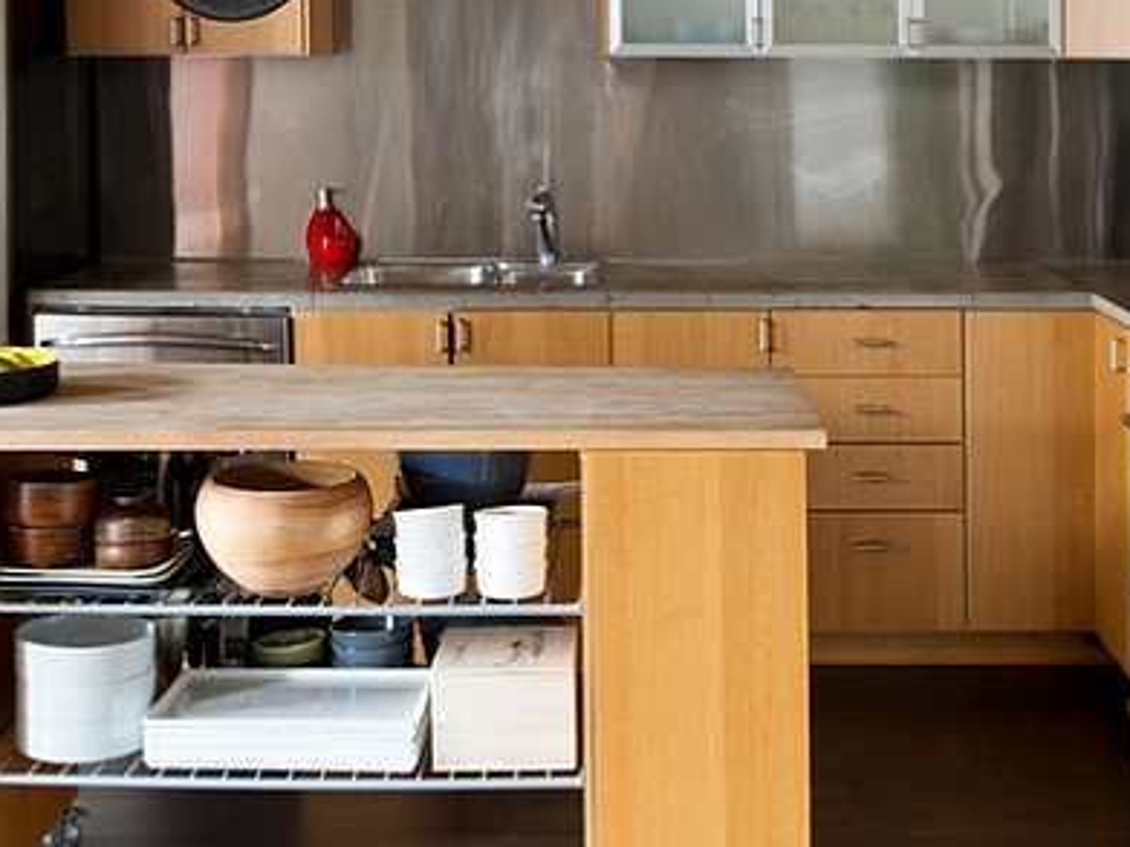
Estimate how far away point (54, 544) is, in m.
3.146
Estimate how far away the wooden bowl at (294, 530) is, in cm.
301.6
